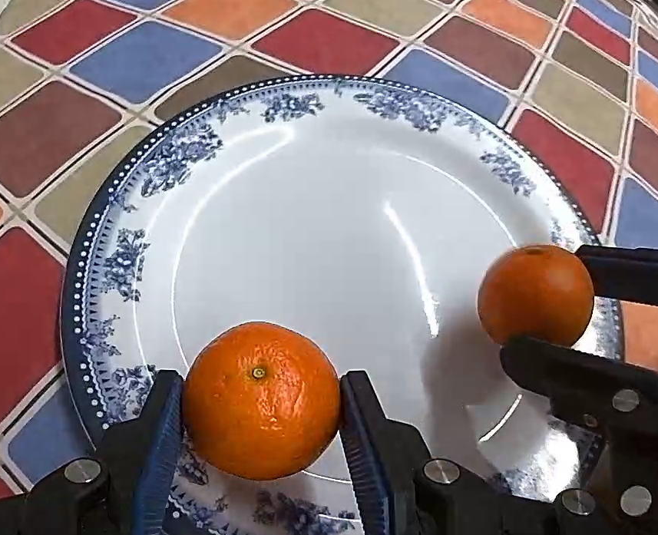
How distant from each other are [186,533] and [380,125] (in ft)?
0.60

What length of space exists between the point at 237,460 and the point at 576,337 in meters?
0.11

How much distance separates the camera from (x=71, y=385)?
12.8 centimetres

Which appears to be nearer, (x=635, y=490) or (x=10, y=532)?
(x=10, y=532)

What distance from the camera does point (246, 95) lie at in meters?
0.20

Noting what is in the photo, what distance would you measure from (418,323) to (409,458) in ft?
0.29

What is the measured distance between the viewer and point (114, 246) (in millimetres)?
159

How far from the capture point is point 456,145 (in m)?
0.21

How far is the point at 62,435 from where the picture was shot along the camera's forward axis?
0.13 m

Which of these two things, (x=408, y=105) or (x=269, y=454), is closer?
(x=269, y=454)

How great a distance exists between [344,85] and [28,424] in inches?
7.88

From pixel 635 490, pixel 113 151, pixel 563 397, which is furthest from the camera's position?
pixel 113 151

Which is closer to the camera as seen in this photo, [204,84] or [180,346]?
[180,346]

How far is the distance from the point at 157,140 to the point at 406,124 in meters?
0.11

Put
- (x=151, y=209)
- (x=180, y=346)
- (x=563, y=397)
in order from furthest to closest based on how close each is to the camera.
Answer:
(x=151, y=209) → (x=180, y=346) → (x=563, y=397)

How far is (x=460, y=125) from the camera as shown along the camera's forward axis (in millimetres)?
216

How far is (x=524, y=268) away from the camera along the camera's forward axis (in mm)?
142

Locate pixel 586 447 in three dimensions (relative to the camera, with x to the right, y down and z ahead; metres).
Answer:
(0.094, 0.063, 0.142)

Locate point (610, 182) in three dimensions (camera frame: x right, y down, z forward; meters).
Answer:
(0.163, -0.047, 0.233)

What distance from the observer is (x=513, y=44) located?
0.962 ft

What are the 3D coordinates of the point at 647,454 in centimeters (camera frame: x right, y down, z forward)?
(7.2, 4.0, 8.1)

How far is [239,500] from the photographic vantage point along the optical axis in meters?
0.12

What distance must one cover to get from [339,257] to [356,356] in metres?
0.04
